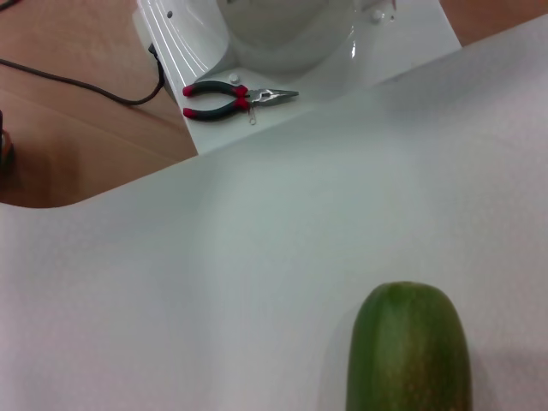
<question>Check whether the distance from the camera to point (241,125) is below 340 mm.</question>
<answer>Nope</answer>
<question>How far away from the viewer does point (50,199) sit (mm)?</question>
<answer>987 mm</answer>
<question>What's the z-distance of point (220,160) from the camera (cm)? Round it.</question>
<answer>21 cm</answer>
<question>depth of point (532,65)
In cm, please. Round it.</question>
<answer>21 cm</answer>
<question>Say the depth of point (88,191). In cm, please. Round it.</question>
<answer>98 cm</answer>
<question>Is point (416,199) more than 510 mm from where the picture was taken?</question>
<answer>Nope</answer>
